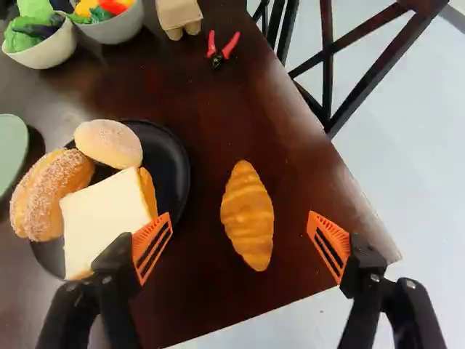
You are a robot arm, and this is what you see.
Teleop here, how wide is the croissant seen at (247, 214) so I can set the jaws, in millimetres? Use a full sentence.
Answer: From the image, the width of the croissant seen at (247, 214) is estimated at 67 millimetres.
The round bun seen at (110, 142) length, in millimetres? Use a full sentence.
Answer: The estimated length of the round bun seen at (110, 142) is 101 millimetres.
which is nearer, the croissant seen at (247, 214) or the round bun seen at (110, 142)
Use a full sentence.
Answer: Weighing the croissant seen at (247, 214) against the round bun seen at (110, 142) for camera distance, the nearer is the croissant.
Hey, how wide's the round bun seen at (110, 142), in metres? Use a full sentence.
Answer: To grasp the round bun seen at (110, 142), the gripper must open about 0.068 metres.
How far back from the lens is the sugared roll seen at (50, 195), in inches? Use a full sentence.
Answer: Seen from the camera, the sugared roll seen at (50, 195) lies at a depth of 8.8 inches.
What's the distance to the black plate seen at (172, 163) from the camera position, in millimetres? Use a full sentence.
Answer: The black plate seen at (172, 163) appears at a camera distance of 281 millimetres.
